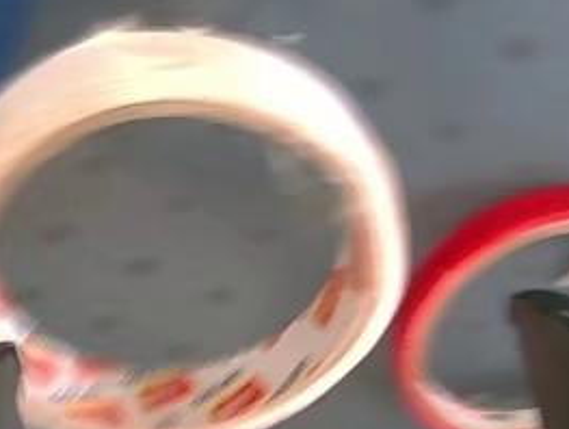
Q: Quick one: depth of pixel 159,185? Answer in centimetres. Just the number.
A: 22.8
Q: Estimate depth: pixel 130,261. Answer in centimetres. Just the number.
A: 24.0
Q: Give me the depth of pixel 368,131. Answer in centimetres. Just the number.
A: 22.8
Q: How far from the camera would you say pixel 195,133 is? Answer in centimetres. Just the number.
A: 22.1
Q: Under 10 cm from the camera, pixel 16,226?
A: no
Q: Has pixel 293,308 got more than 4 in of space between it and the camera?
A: yes
